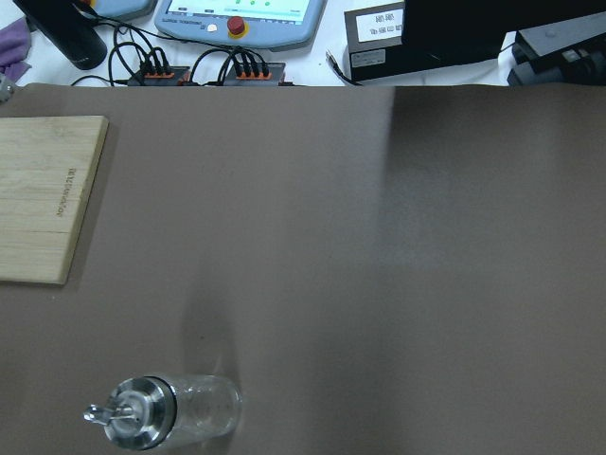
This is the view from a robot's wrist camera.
Question: Compute the depth difference, pixel column 492, row 200 minus the bottle at column 175, row 414. Give it in cm. Tell me briefly.
Answer: Pixel column 492, row 200 is farther by 16.8 centimeters.

Question: Which one is closer up, pixel column 367, row 421 or pixel column 104, row 359? Tell me briefly.
Answer: Pixel column 367, row 421 is nearer.

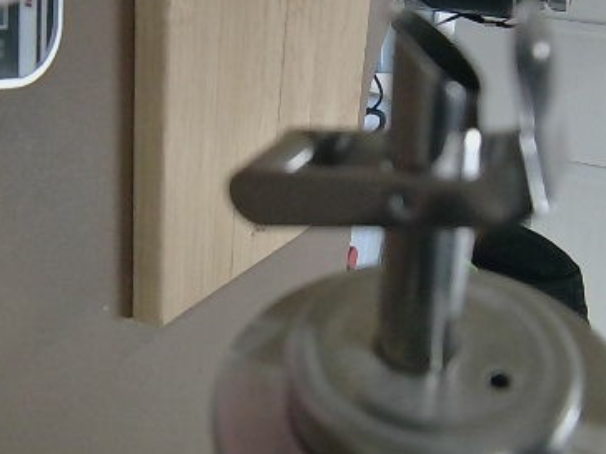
Question: Compute the depth difference, pixel column 45, row 388 minus pixel column 520, row 293. Give it in cm. Tell me briefly.
Answer: Pixel column 45, row 388 is farther by 13.9 centimeters.

Question: Which one is closer up, the spout at column 433, row 180 or pixel column 129, row 12? Tell me briefly.
Answer: The spout at column 433, row 180 is nearer.

